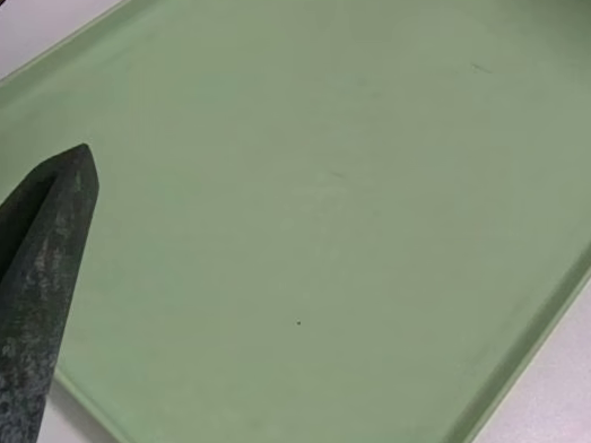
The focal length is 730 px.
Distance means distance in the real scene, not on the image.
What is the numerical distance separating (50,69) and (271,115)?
113 millimetres

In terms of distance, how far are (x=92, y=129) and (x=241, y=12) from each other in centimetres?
10.9

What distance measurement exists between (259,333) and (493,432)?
11.0 cm

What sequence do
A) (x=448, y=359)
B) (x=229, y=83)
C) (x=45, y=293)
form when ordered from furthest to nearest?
(x=229, y=83), (x=448, y=359), (x=45, y=293)

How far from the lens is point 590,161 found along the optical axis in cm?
38.8

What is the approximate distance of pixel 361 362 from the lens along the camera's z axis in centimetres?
32.2

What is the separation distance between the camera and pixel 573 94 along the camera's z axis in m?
0.41

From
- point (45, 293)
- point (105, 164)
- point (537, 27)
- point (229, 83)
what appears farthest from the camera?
point (537, 27)

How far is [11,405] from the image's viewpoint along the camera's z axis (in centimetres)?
8.7

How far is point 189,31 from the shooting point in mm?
391

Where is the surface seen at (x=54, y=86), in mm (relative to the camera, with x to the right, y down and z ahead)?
(-120, -68, 364)

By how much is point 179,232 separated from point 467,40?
20.3 cm

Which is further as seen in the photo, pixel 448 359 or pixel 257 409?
pixel 448 359

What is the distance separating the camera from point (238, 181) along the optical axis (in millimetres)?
354

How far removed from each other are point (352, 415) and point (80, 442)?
11.1cm

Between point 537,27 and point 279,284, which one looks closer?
point 279,284

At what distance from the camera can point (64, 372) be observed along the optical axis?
30.3 cm

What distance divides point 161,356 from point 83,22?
18.9 cm

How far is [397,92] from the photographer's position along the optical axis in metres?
0.39

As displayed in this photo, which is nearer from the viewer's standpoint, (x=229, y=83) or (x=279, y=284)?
(x=279, y=284)

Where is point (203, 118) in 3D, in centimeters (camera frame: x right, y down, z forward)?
(-4.6, -5.2, 36.7)

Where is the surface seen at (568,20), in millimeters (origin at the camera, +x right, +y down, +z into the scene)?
(166, -122, 433)

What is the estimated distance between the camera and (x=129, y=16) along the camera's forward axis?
0.39 m
